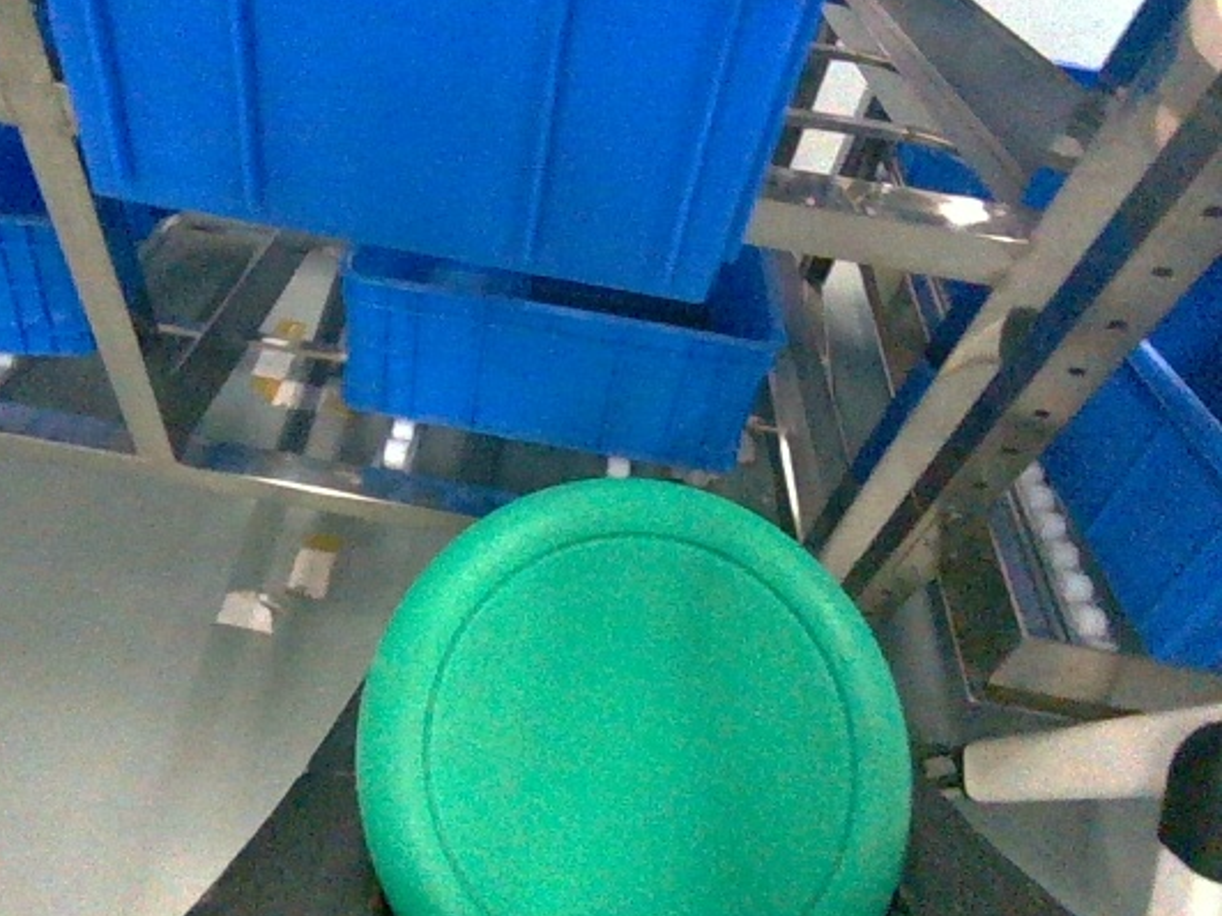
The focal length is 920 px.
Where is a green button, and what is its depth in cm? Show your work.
Pixel: (634, 721)
Endpoints: (360, 708), (903, 708)
Size in the image = 903 - 360 = 543 px
True size ≈ 4.1 cm
Depth = focal length × true size / size in the image = 920 × 4.1 / 543 = 6.9 cm
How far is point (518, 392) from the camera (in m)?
0.913
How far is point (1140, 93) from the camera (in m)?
0.486
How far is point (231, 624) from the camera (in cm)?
105.2
